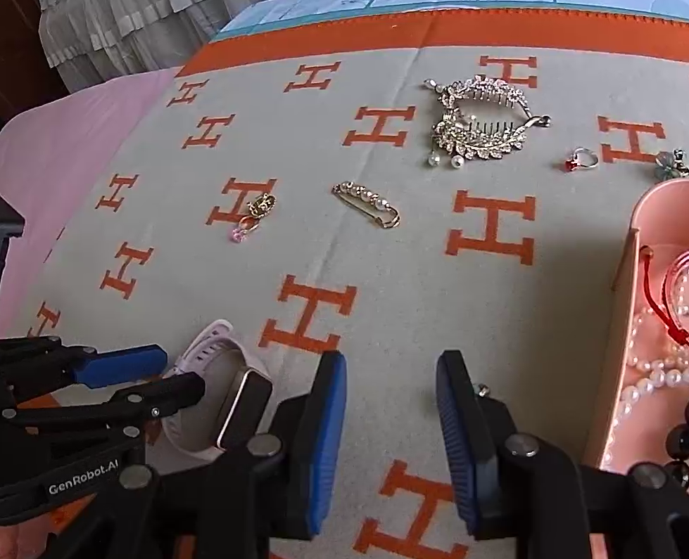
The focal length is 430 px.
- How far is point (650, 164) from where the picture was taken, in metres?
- Maybe 0.199 m.
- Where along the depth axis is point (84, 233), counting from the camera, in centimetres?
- Estimated at 36.2 cm.
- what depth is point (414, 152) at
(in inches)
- 10.4 in from the camera.
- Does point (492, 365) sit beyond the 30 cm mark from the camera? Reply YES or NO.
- NO
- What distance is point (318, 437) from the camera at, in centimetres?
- Roughly 8.4 cm.
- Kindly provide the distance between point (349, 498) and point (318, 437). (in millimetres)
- It comes to 109 mm.
